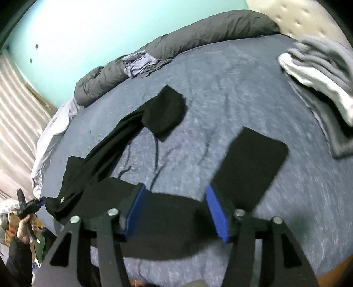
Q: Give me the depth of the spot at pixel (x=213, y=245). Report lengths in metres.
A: 0.182 m
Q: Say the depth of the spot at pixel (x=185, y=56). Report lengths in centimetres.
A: 68.4 cm
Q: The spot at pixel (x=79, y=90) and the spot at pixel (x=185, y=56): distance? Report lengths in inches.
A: 36.7 in
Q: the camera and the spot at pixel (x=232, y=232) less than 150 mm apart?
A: yep
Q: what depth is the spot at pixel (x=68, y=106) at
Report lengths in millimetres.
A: 1068 mm
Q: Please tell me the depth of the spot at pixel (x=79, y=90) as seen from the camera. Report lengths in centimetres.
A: 87.0 cm
